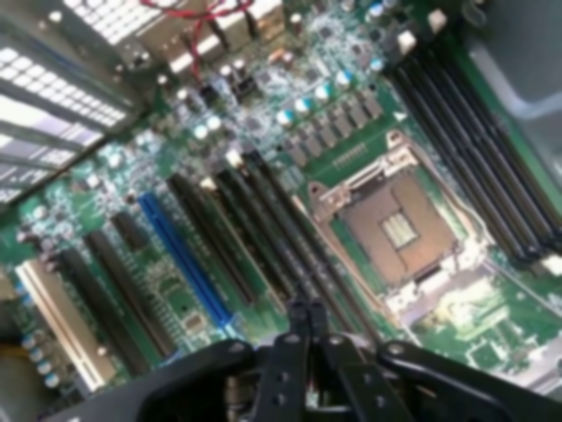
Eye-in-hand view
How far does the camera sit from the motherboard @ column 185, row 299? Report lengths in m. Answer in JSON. {"estimate_m": 0.213}
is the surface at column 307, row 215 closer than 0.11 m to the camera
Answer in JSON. {"estimate": false}
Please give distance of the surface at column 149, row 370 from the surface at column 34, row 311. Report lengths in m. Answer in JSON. {"estimate_m": 0.080}
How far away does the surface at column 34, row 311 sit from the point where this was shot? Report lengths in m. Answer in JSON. {"estimate_m": 0.211}
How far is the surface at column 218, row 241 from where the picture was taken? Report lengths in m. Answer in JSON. {"estimate_m": 0.202}
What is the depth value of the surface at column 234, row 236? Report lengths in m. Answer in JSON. {"estimate_m": 0.210}
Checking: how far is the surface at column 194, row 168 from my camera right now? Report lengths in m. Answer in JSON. {"estimate_m": 0.212}
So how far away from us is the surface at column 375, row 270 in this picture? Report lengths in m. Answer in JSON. {"estimate_m": 0.204}
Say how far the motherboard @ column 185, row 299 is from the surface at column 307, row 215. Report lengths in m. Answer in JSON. {"estimate_m": 0.092}
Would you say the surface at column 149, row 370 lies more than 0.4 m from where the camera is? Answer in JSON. {"estimate": false}
